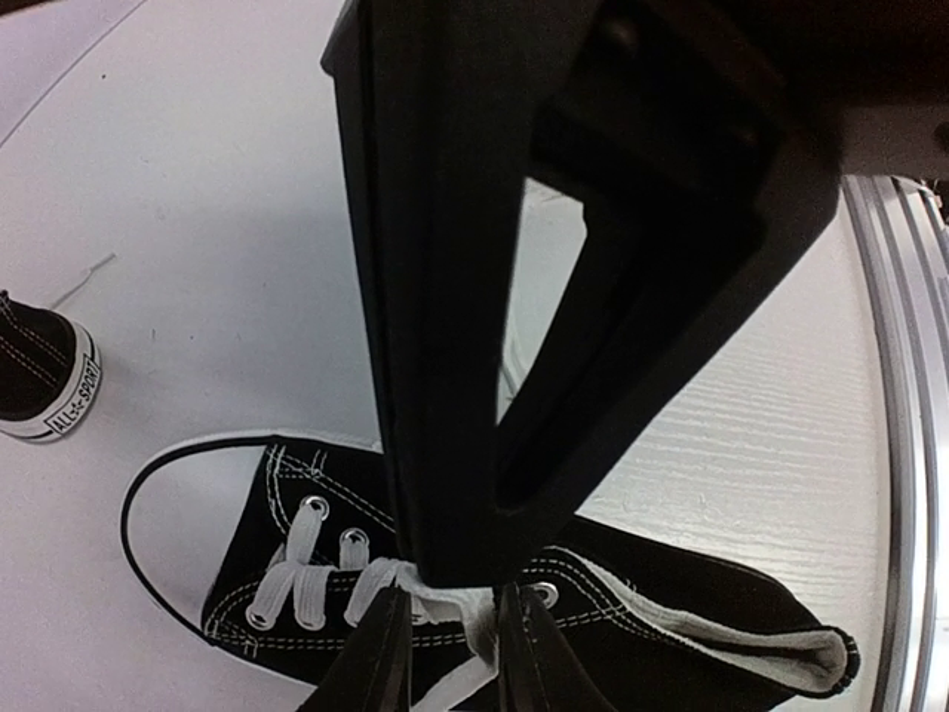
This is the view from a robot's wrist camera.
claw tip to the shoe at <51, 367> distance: 200 mm
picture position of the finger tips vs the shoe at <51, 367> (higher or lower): lower
